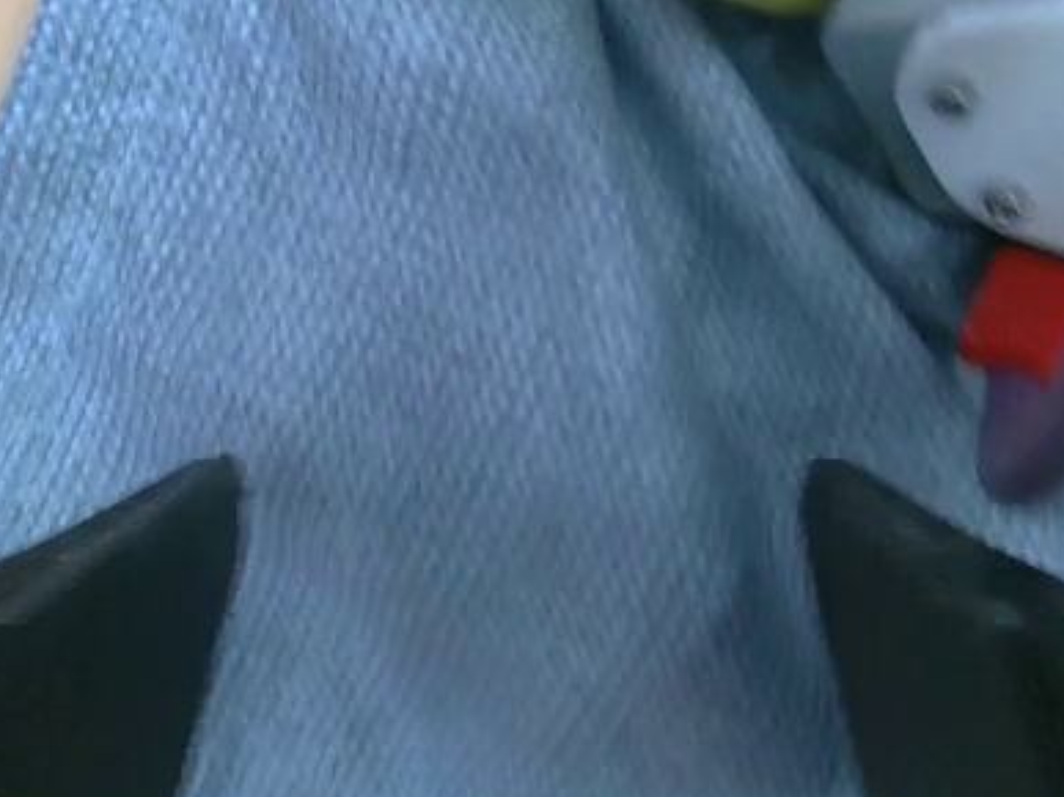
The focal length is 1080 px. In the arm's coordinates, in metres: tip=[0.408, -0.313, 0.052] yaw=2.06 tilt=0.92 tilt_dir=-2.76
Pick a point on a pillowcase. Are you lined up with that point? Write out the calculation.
Pillowcase: pixel (446, 322)
Going straight down, the gripper lands at: (514, 475)
Offset right in the picture ≈ -0.010 m
Offset up in the picture ≈ 0.022 m
Picture right, in the arm's axes = (cos(yaw), sin(yaw)) = (cos(2.06), sin(2.06)) = (-0.470, 0.883)
Picture up, in the arm's axes = (-sin(yaw), cos(yaw)) = (-0.883, -0.470)
Move = offset right · picture right + offset up · picture up = -0.010 · (-0.470, 0.883) + 0.022 · (-0.883, -0.470) = (-0.015, -0.019) m
Goal = tip + move = (0.408, -0.313) + (-0.015, -0.019) = (0.393, -0.332) m
Length of the move = √((-0.015)² + (-0.019)²) = 0.024 m
Lined up (within 0.02 m)? 0.024 ≥ 0.02, so no
